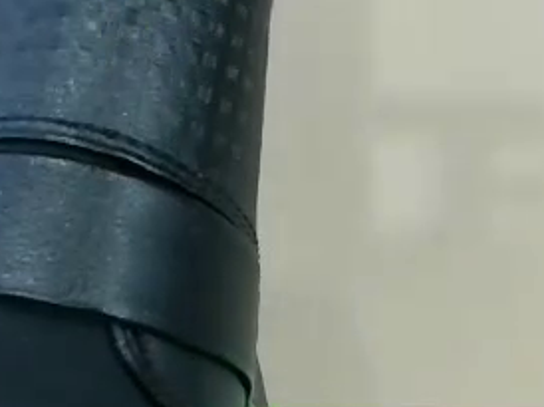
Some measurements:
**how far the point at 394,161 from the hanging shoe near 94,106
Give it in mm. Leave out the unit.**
249

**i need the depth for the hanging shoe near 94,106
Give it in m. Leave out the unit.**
0.11

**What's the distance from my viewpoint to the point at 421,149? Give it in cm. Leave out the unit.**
34

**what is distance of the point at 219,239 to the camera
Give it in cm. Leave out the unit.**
12

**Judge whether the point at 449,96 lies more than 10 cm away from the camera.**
yep

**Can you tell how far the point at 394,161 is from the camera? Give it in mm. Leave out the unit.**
344

